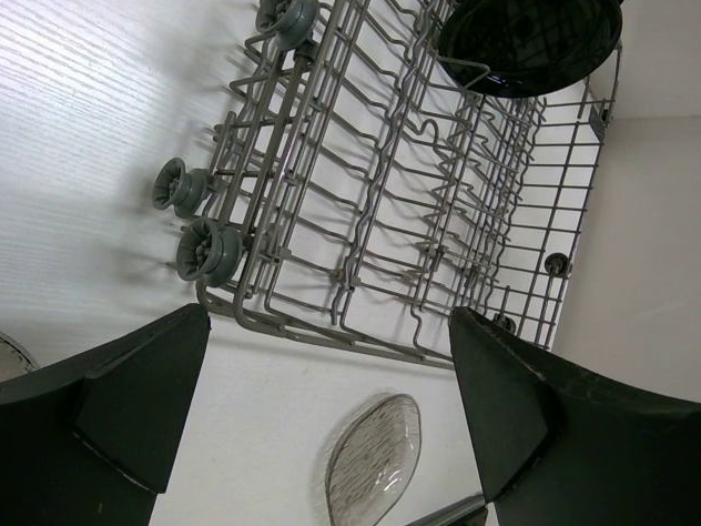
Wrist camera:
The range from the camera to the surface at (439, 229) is 47.9 centimeters.
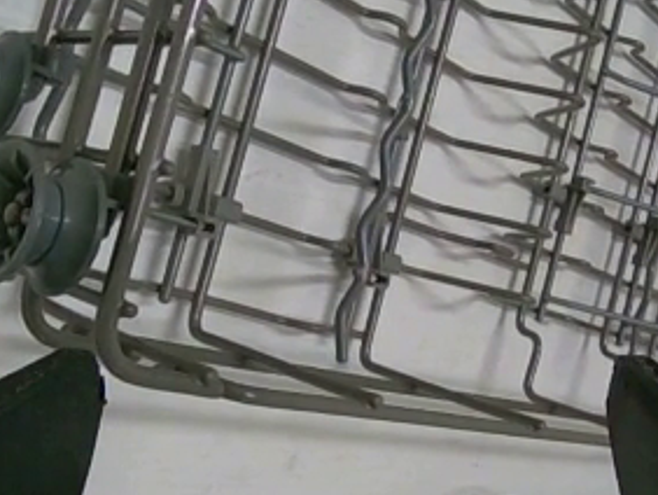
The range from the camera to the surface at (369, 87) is 35.8 centimeters.
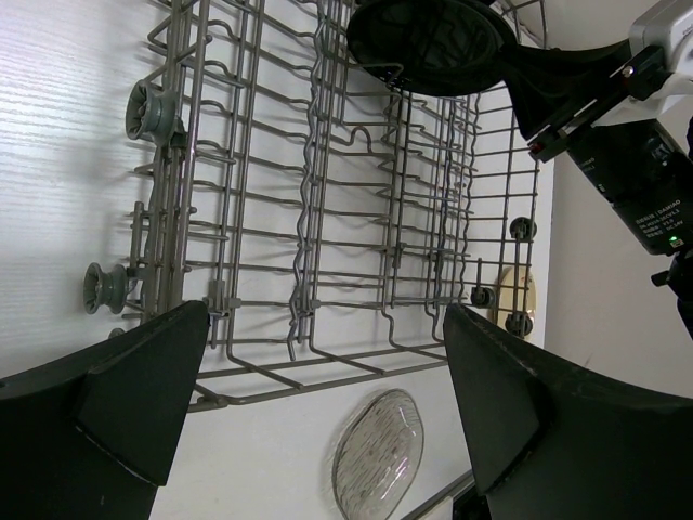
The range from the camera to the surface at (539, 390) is 7.7 centimeters.
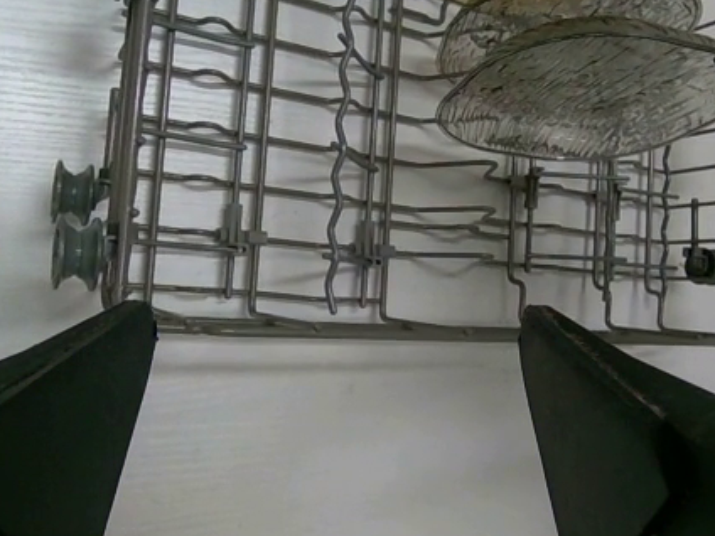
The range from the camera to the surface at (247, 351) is 38.1 centimeters.
